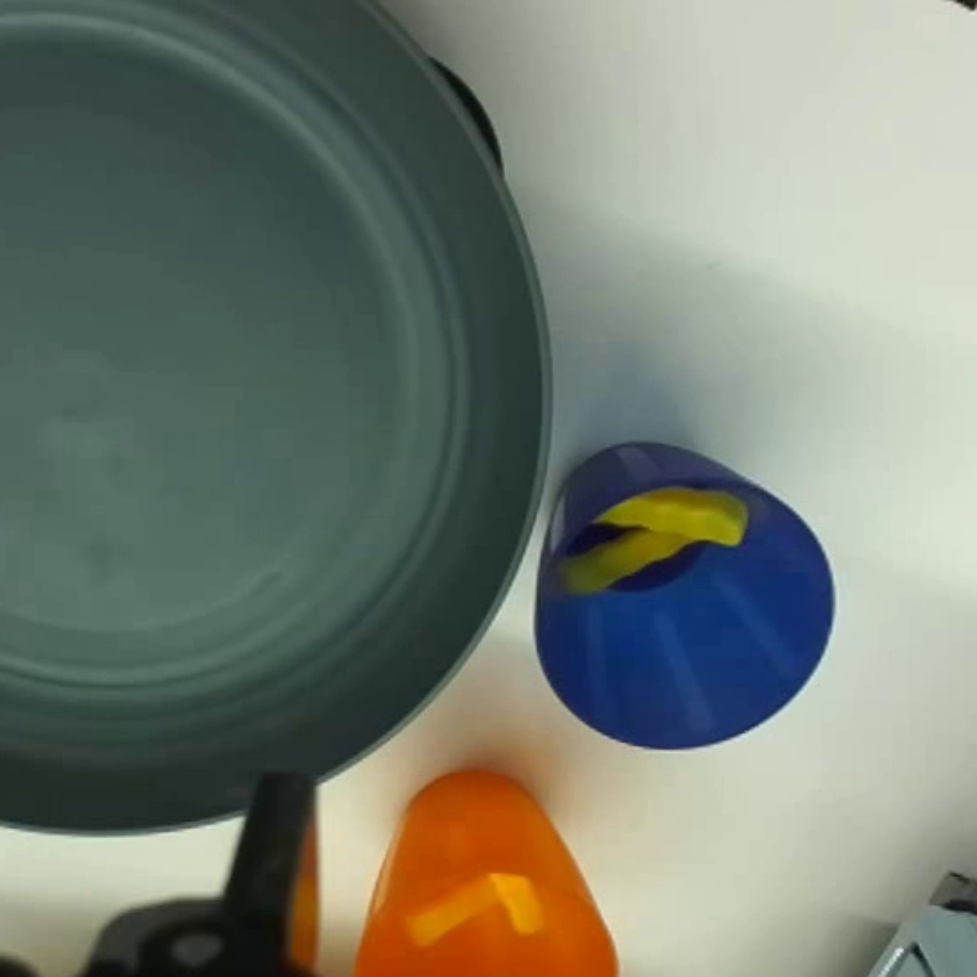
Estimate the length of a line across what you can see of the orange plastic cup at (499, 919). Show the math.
Real span ≈ 7.6 cm
Opposite edges: (381, 871), (618, 968)
Apparent span = sqrt((618 - 381)^2 + (968 - 871)^2) = 256 px
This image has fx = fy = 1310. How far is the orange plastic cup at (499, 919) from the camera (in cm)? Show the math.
Distance from the camera = focal length * real span / apparent span = 1310 * 7.6 / 256 = 38.9 cm
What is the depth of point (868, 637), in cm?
42.5
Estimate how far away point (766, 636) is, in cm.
36.8
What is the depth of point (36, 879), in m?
0.461
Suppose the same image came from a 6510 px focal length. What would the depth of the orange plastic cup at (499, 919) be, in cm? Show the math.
Distance from the camera = focal length * real span / apparent span = 6510 * 7.6 / 256 = 193.3 cm
